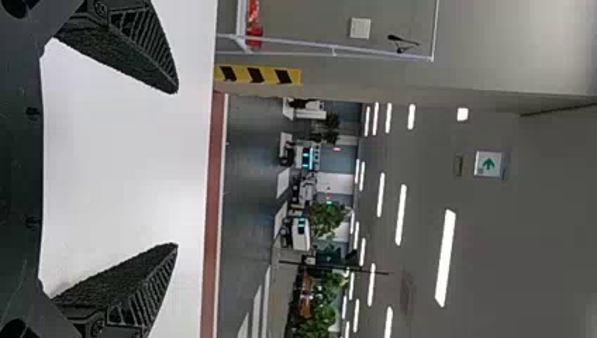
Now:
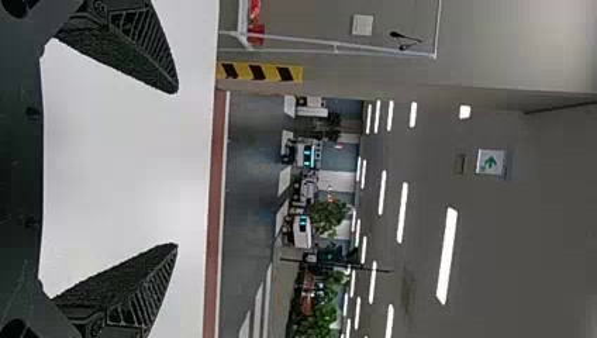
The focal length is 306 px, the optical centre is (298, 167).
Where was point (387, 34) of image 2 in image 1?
[385, 37]
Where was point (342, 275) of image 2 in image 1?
[341, 277]
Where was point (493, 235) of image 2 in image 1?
[491, 237]
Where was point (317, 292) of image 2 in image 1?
[316, 294]
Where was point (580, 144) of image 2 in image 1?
[577, 146]
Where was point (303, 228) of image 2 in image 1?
[301, 231]
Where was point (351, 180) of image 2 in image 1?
[349, 183]
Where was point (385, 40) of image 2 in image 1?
[382, 43]
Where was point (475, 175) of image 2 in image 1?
[473, 177]
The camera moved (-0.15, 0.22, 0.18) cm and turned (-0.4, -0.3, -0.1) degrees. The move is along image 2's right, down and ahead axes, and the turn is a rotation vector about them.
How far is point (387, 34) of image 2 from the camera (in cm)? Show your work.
Match in image 1: (385, 37)
Lens distortion: small
With the camera's turn undone = (385, 37) rotated by (0.4, 0.3, 0.1) degrees = (387, 34)
Shift in x = 387 - 387 = 0 px, too small to triangulate
Depth ~ 193.5 cm
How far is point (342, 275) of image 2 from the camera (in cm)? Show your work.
Match in image 1: (341, 277)
Lens distortion: small
With the camera's turn undone = (341, 277) rotated by (0.4, 0.3, 0.1) degrees = (342, 275)
Shift in x = 342 - 342 = 0 px, too small to triangulate
Depth ~ 1235.9 cm
